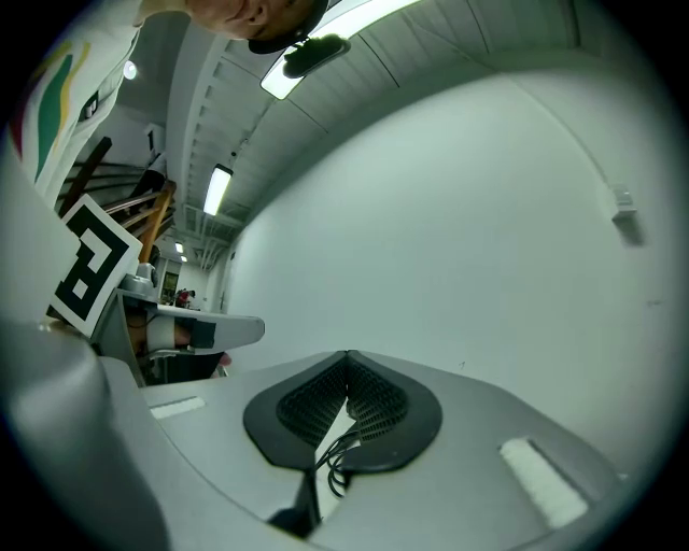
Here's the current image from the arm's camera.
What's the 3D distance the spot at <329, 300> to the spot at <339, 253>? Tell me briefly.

Best guess: 21.1 centimeters.

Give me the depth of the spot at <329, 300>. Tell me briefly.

I'd say 68.3 centimeters.

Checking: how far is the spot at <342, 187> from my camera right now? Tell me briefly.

The camera is 83.1 centimeters from the spot at <342, 187>.

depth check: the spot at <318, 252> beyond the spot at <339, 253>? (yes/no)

yes

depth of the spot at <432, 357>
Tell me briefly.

Roughly 37.2 centimeters from the viewpoint.

